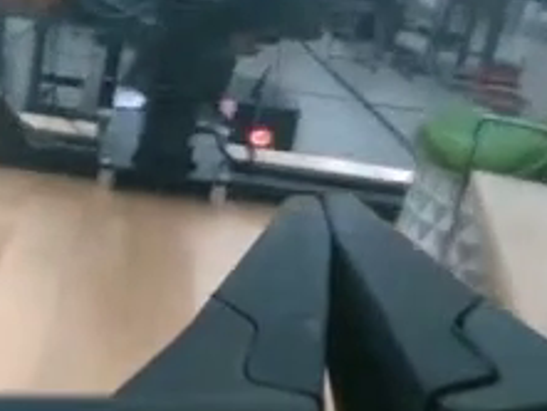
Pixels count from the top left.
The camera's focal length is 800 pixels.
So how far away from us is point [461, 308] in this picture in centimeters? Reply in plain English.
Somewhere near 7.7 cm.
So how far away from us is point [122, 241] in this picture in centimeters? Reply in plain English.
Somewhere near 64.0 cm.
So how far away from us is point [40, 387] in this picture in centimeters? Reply in plain English.
Somewhere near 44.3 cm.
So how far away from us is point [201, 370] in this picture in centimeters? Reply in plain English.
Somewhere near 6.5 cm.
So how far away from us is point [251, 236] in this picture in centimeters? Reply in plain English.
Somewhere near 69.9 cm.
So how far away from us is point [124, 127] in this picture in centimeters? Reply in plain English.
Somewhere near 74.8 cm.
